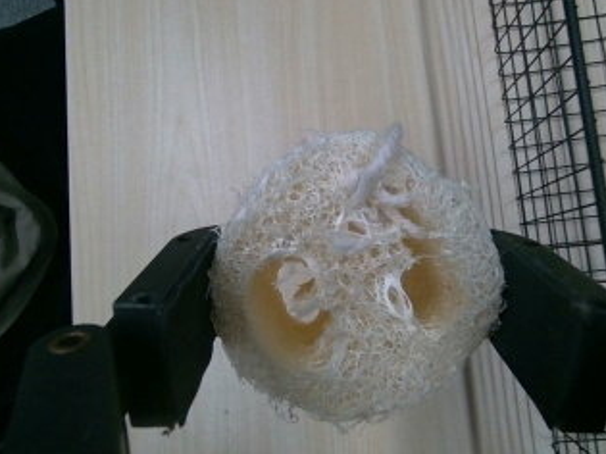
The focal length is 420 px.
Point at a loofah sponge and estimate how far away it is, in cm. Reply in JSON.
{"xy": [356, 272], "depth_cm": 7.2}
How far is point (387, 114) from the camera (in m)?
0.23
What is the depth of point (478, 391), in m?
0.20
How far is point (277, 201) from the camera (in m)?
0.07
